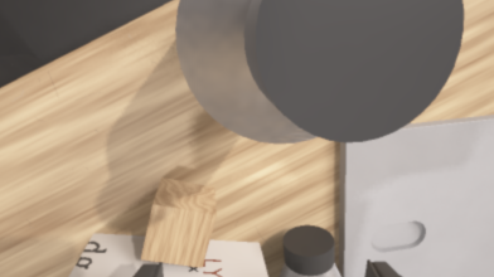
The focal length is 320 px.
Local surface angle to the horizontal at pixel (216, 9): 60°
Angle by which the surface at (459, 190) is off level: 0°
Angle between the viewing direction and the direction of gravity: 19°
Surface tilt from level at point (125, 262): 90°
